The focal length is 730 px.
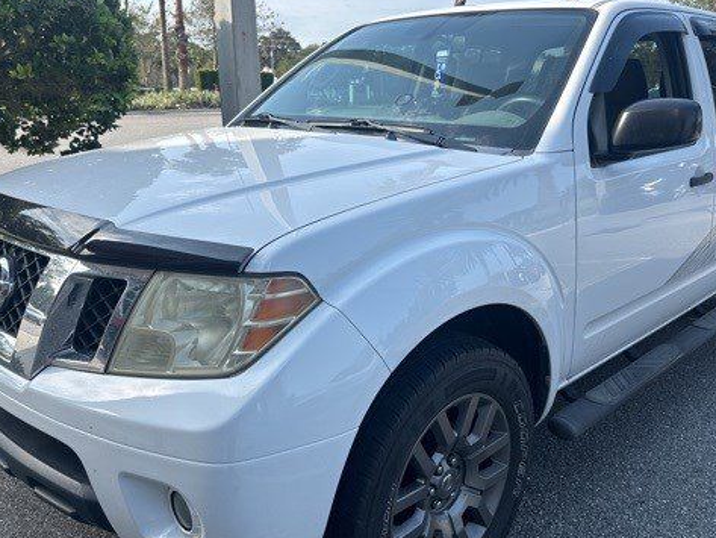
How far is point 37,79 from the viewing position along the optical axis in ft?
17.2

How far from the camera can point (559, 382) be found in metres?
2.64

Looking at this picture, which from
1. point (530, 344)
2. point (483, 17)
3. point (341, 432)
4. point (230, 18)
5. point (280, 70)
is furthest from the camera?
point (280, 70)

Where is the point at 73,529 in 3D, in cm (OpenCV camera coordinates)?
(-105, 96, 276)

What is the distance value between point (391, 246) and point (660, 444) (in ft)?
7.14

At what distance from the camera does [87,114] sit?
5.50 metres

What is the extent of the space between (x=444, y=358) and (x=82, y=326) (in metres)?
0.95

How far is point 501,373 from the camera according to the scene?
7.37 ft

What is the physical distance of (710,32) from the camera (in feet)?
12.0

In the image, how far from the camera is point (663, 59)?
3312mm

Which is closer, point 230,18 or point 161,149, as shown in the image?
point 161,149

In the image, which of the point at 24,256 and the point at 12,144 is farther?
the point at 12,144

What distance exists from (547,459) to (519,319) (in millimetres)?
1143

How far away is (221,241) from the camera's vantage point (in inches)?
70.0

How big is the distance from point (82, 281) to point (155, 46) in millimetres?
62776

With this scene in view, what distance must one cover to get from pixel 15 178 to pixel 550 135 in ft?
5.95

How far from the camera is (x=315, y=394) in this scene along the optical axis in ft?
5.55

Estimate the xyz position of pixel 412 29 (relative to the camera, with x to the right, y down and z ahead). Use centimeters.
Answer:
(26, -113, 345)

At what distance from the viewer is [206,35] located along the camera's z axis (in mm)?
45703

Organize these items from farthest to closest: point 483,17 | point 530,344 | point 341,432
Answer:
point 483,17 → point 530,344 → point 341,432

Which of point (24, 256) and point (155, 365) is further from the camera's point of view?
point (24, 256)

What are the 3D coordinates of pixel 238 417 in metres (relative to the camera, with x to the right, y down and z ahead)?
(-0.26, 0.32, 1.62)

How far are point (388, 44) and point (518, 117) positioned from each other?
1.05 meters
